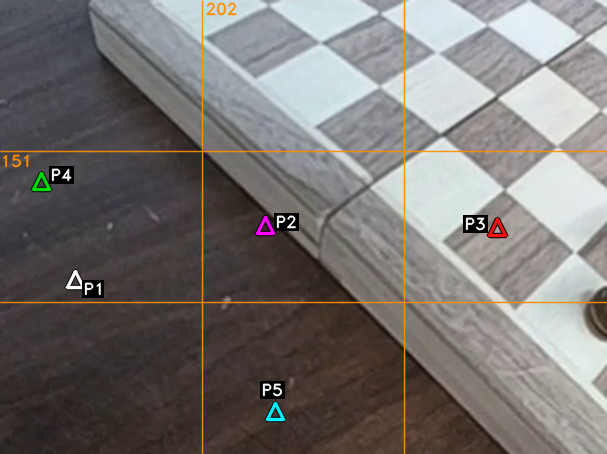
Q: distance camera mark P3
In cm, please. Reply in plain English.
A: I'd estimate 19.8 cm.
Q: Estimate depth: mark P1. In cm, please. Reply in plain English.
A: It's 21.1 cm away.
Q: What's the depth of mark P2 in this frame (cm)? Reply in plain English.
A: It's about 22.6 cm away.
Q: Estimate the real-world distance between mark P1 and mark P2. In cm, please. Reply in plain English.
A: It comes to 6.6 cm.
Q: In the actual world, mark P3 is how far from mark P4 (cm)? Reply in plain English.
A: 15.9 cm
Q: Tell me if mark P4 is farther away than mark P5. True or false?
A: True
